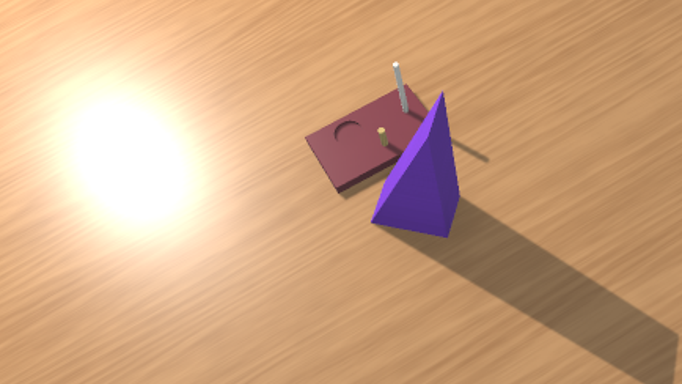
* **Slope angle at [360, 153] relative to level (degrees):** 0
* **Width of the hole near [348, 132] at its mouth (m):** 0.028
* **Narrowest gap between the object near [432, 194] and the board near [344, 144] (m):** 0.013
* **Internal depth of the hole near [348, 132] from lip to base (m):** 0.003
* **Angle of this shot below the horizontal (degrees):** 56
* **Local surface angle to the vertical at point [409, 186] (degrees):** 0
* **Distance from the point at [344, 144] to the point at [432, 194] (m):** 0.150
